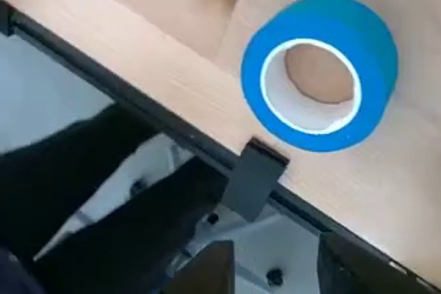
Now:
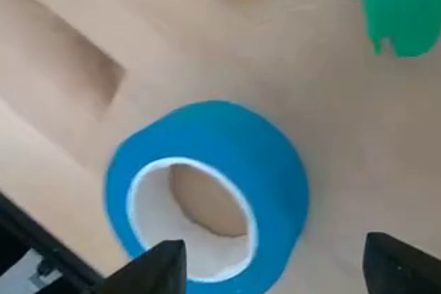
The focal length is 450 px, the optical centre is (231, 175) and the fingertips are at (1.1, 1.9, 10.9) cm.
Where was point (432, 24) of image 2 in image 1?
out of view
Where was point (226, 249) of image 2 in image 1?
[331, 111]
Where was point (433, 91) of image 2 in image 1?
out of view
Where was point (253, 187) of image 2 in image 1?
[357, 57]
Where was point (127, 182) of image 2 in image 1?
[260, 64]
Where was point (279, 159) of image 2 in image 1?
[375, 35]
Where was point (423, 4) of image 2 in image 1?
out of view
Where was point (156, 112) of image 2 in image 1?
[272, 10]
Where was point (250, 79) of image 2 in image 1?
out of view
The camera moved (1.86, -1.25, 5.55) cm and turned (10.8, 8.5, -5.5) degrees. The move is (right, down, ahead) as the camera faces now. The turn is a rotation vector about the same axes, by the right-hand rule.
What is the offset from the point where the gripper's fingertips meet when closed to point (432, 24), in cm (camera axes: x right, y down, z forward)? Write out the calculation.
In image 1: out of view, so can't triangulate
Depth: about 10.0 cm
Right of the camera = (x - centre x) * depth / focal length = (432 - 231) * 10.0 / 450 = 4.5 cm
Down from the camera = (y - centre y) * depth / focal length = (24 - 175) * 10.0 / 450 = -3.4 cm
Offset = (right, down, depth) - fingertips = (4.5, -3.4, 10.0) - (1.1, 1.9, 10.9) = (3.4, -5.3, -0.9) cm
Would closing now pinch that exact spot? no
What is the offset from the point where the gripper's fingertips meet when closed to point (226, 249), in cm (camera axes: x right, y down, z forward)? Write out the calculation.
In image 1: (331, 111)
Lens distortion: small
With the camera's turn undone = (331, 111) rotated by (-10.8, -8.5, 5.5) degrees = (264, 203)
Disparity in y = 203 - 249 = -46 px
Pixels from centre = 203 - 175 = 28 px
Depth = (focal length * move down - pixels from centre * move ahead) / disparity = (450 * (-1.25) - 28 * 5.55) / (-46) = (-562.5 - 155.4) / (-46) = -717.9 / (-46) = 15.6 cm
Right of the camera = (x - centre x) * depth / focal length = (226 - 231) * 15.6 / 450 = -0.2 cm
Down from the camera = (y - centre y) * depth / focal length = (249 - 175) * 15.6 / 450 = 2.6 cm
Offset = (right, down, depth) - fingertips = (-0.2, 2.6, 15.6) - (1.1, 1.9, 10.9) = (-1.3, 0.7, 4.7) cm
Would closing now pinch that exact spot? no
